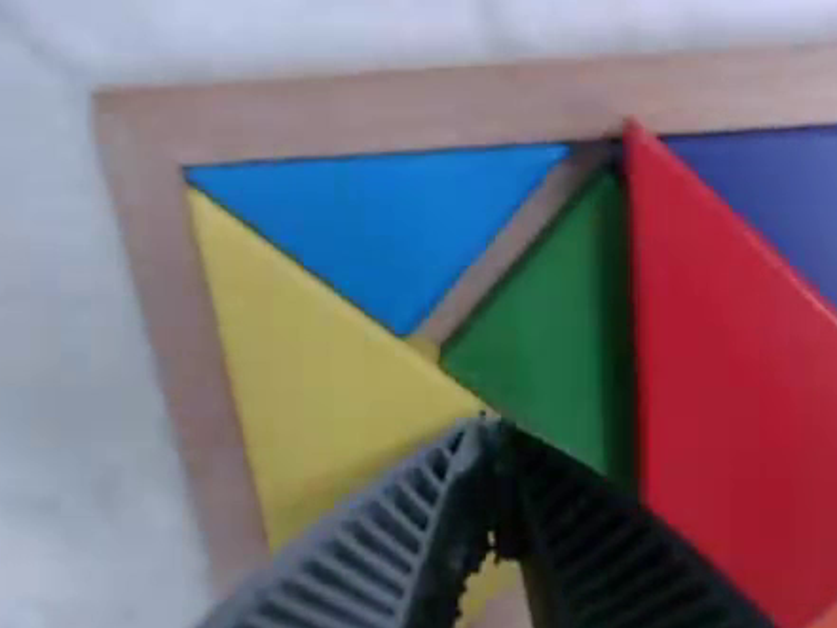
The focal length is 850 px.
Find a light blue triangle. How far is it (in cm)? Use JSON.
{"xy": [386, 221], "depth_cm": 12.3}
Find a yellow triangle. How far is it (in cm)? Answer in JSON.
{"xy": [310, 374], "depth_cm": 13.0}
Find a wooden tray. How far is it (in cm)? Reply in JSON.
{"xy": [566, 86], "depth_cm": 11.6}
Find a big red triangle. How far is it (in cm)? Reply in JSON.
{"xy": [756, 391], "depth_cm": 12.6}
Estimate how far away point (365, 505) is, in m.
0.105
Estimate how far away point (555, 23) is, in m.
0.116
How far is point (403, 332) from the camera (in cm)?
12.9
